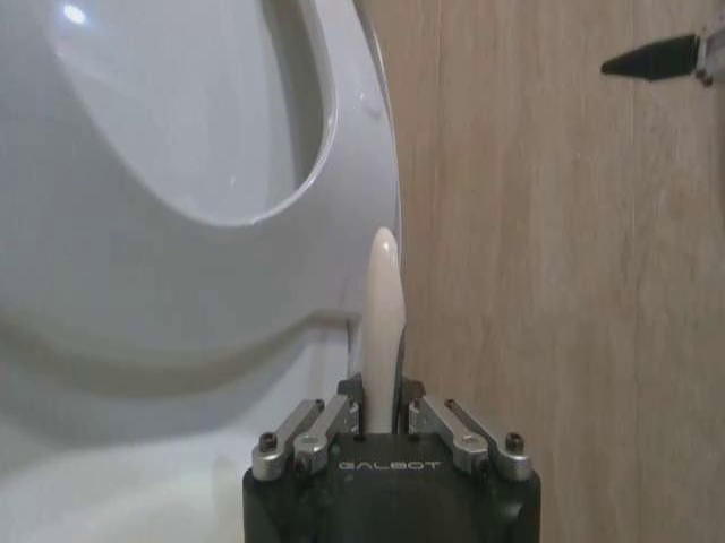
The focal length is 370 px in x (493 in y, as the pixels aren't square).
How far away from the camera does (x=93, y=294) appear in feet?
0.615

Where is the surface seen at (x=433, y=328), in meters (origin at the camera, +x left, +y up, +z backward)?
(-0.121, -0.074, -0.653)

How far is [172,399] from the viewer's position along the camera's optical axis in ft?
0.791

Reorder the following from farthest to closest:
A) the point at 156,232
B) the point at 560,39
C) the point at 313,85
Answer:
the point at 560,39, the point at 313,85, the point at 156,232

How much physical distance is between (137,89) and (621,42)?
609 millimetres

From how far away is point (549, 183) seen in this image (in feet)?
1.829

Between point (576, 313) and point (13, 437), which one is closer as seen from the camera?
point (13, 437)

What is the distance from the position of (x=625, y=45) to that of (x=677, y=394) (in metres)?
0.363

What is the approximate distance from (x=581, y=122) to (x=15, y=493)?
0.656 metres

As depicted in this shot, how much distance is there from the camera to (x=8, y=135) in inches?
5.89

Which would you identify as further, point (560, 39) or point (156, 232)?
point (560, 39)

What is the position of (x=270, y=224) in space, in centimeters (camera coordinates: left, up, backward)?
(6.5, 2.5, -25.1)

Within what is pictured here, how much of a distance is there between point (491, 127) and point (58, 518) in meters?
0.648

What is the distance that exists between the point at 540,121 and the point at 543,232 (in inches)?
5.37

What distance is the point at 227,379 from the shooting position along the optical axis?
0.267 m

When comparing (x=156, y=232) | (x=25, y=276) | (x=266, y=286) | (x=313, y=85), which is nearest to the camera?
(x=25, y=276)

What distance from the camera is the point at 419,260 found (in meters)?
0.689

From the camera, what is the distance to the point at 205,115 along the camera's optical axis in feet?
0.975

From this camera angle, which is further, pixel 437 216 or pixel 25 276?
pixel 437 216

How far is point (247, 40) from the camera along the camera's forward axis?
1.112 ft

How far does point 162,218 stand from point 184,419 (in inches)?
4.19

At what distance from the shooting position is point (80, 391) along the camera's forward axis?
0.202 metres

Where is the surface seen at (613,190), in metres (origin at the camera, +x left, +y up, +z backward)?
(-0.343, 0.086, -0.500)
